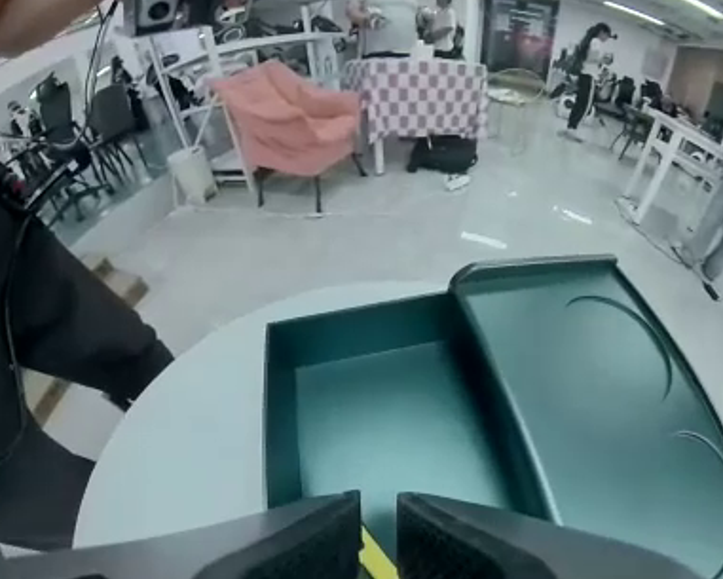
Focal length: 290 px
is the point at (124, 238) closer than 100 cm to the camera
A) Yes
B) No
B) No
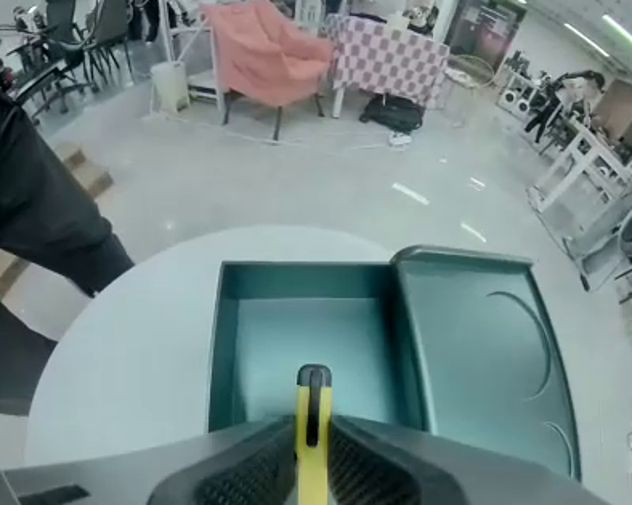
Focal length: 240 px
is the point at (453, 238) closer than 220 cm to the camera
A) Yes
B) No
A) Yes
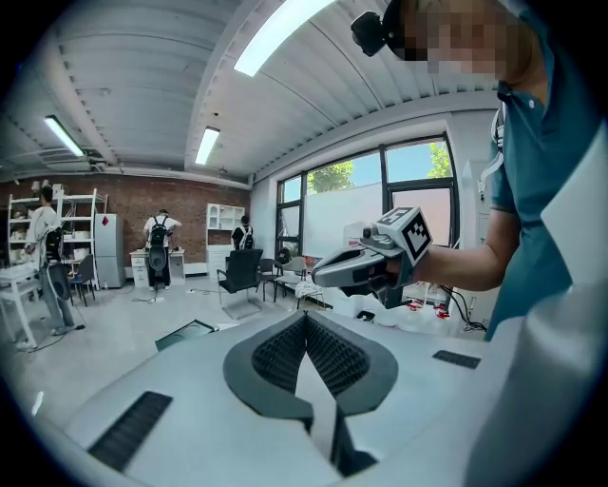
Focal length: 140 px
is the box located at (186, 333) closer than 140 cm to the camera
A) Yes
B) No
A) Yes
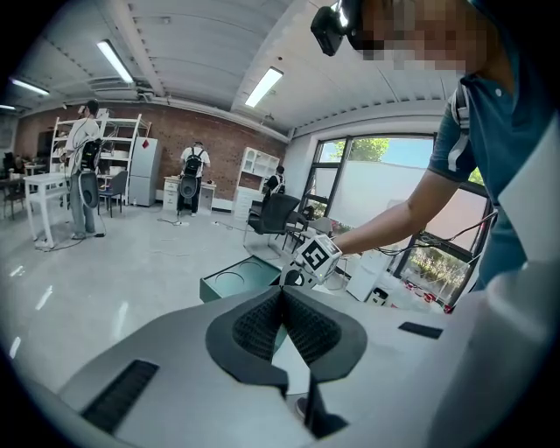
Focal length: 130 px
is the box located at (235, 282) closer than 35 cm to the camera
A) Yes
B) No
B) No
